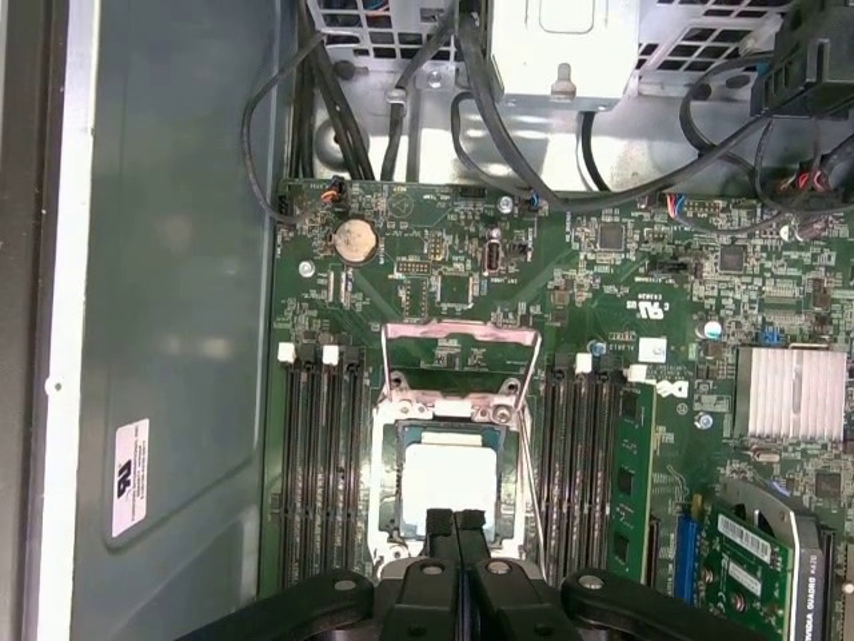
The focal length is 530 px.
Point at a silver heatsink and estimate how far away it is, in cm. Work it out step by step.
Pixel: (790, 390)
Edges: (737, 391), (844, 396)
Apparent span = √((844 − 737)² + (396 − 391)²) = 107 px
Physical span ≈ 5.0 cm
Distance from the camera = focal length × physical span / apparent span = 530 × 5.0 / 107 = 24.8 cm
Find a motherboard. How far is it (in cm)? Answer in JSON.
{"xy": [618, 381], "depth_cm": 24.6}
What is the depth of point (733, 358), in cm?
25.2
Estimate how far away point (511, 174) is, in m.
0.266
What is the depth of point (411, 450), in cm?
24.8
